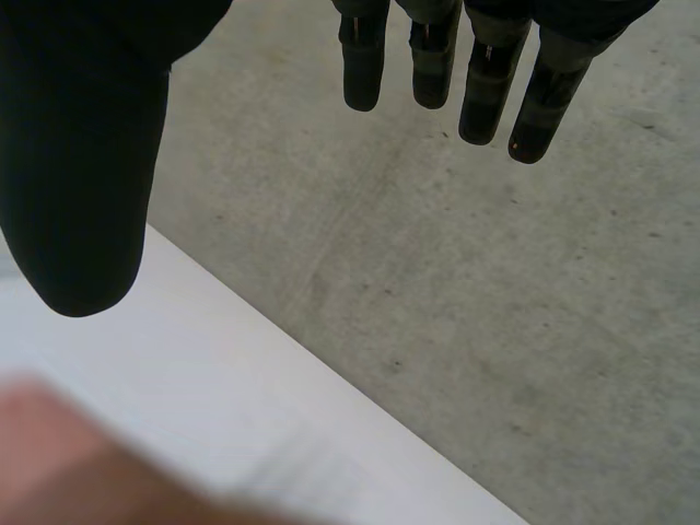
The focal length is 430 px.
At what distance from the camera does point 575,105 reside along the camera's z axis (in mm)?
604

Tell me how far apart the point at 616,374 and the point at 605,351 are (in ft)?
0.113

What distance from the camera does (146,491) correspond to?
36.2cm

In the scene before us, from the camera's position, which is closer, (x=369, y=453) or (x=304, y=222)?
(x=369, y=453)

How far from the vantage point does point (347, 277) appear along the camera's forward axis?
0.728 metres

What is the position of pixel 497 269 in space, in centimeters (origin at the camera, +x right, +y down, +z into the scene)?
(22.7, 1.6, 64.6)

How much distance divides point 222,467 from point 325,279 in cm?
37.6

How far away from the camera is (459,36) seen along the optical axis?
66.2 centimetres

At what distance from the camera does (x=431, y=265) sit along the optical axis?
68.0cm

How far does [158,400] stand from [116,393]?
4.1 centimetres

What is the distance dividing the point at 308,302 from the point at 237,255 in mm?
165

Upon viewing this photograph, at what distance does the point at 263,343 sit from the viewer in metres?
0.677

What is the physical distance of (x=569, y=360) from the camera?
616 mm

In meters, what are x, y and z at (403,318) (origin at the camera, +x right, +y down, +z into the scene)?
(0.092, 0.097, 0.697)

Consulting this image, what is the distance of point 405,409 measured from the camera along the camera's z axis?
69.9 centimetres

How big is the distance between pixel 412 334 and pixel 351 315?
10.7 centimetres

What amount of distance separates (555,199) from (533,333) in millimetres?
197

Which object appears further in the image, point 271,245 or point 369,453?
point 271,245

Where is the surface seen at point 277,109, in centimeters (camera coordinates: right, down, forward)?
(-12.2, -26.5, 76.4)

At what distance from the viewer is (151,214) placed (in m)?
0.866
